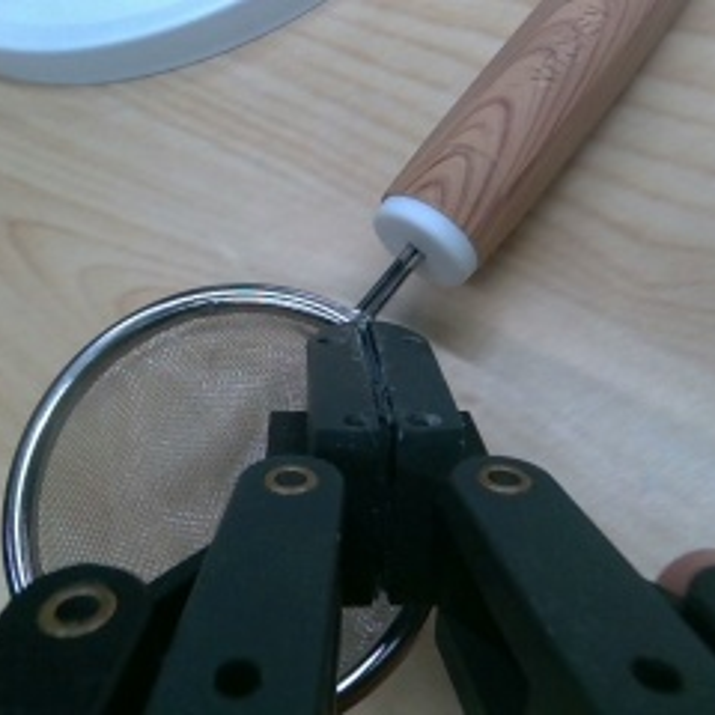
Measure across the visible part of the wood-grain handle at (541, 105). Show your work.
Physical size ≈ 2.3 cm
Opposite edges: (490, 64), (583, 138)
Apparent size = √((583 − 490)² + (138 − 64)²) = 119 px
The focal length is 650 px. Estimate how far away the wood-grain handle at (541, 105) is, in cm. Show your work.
Depth = focal length × physical size ÷ apparent size = 650 × 2.3 ÷ 119 = 12.6 cm
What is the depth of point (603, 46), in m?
0.122
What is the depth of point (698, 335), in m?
0.115
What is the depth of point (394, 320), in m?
0.132
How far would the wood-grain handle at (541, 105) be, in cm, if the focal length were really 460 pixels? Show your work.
Depth = focal length × physical size ÷ apparent size = 460 × 2.3 ÷ 119 = 8.9 cm
